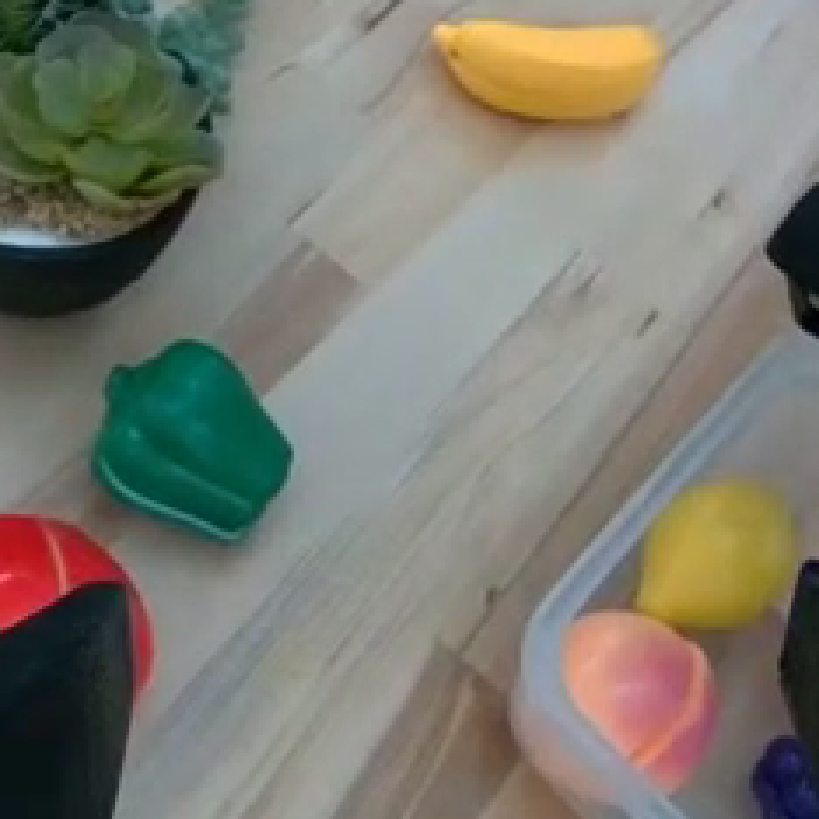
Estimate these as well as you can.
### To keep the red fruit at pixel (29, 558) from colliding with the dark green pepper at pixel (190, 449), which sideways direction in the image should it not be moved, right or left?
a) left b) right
b

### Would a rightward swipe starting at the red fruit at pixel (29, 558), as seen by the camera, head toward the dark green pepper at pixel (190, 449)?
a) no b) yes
b

